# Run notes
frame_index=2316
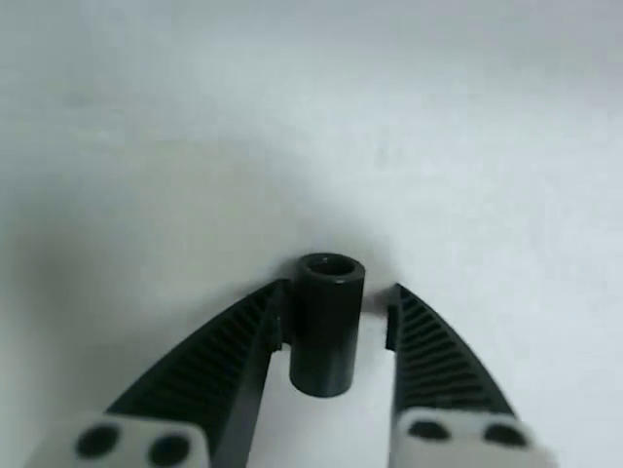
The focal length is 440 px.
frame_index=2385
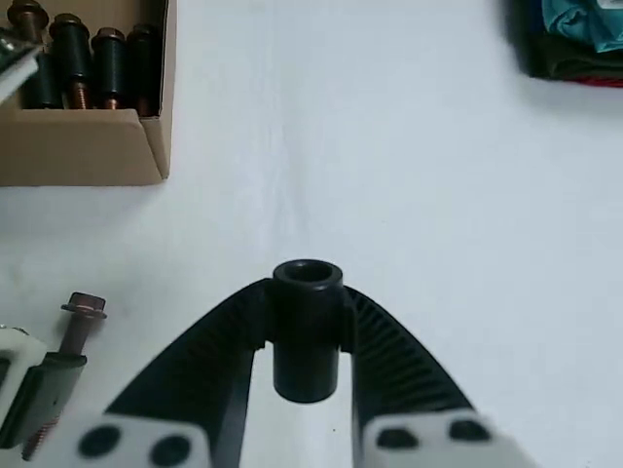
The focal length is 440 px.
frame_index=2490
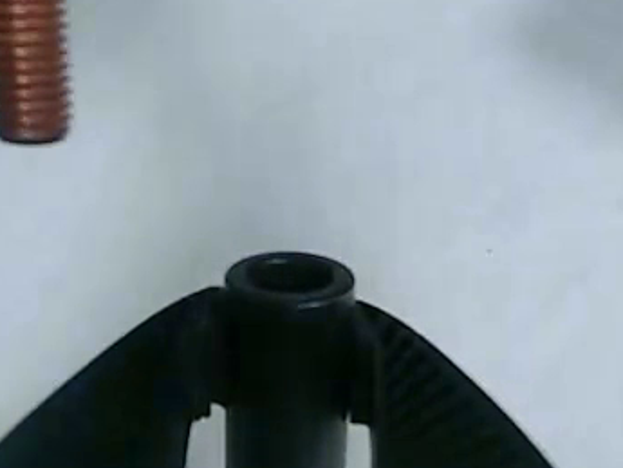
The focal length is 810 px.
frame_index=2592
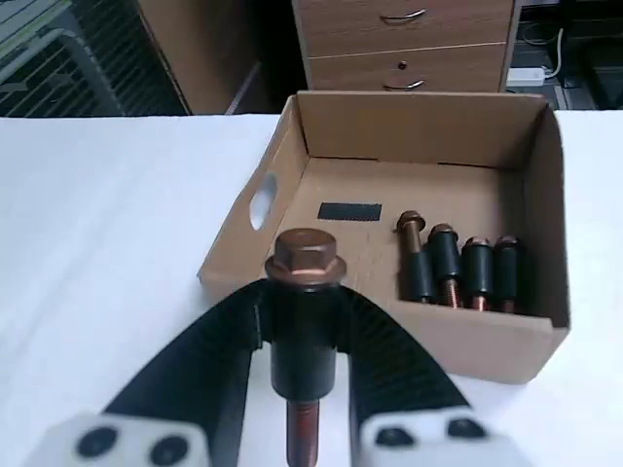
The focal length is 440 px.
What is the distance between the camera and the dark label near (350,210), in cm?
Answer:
35.3
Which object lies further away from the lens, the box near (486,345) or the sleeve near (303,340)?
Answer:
box
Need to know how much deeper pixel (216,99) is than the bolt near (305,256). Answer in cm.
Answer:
117.5
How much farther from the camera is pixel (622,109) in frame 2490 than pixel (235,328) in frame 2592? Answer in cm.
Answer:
10.6
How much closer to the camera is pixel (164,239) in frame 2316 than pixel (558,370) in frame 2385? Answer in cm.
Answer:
12.0
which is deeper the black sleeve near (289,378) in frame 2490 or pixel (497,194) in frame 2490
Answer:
pixel (497,194) in frame 2490
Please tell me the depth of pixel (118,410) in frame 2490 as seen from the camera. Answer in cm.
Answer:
10.4
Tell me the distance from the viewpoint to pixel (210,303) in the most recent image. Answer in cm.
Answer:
32.2
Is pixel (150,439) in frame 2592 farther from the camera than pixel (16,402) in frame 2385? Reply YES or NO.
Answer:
NO
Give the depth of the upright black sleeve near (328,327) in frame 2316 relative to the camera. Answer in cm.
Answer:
12.1
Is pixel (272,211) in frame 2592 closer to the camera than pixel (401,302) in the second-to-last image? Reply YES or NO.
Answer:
NO
